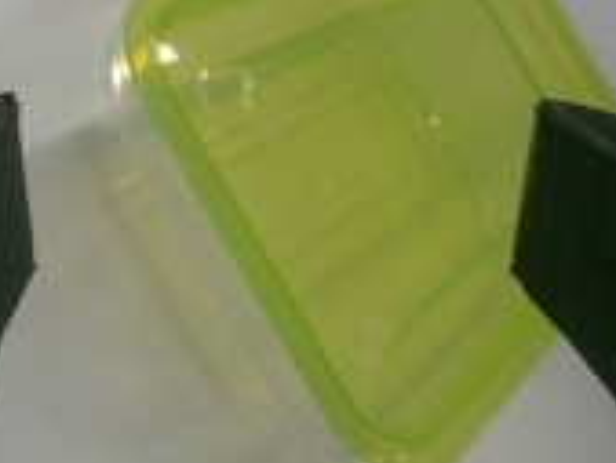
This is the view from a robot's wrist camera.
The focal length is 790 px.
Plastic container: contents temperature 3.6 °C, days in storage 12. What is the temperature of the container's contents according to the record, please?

3.6 °C

What's the range from the camera to point 30,89?

17.8 cm

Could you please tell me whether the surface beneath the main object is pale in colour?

Yes, the surface is a pale whitish grey.

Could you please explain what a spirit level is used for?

A spirit level is used to check whether a surface is perfectly horizontal or vertical.

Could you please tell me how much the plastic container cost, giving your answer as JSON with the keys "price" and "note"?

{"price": null, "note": "The price can't be told from the photo."}

Which has the lower depth value, point 205,67 or point 577,315?

point 577,315

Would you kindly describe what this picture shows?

A clear plastic container with a translucent yellow-green lid sits on a pale surface, with dark gripper fingers visible at the left and right edges.

Measure point 570,202 to the lid at 362,162, straight line.

14.0 cm

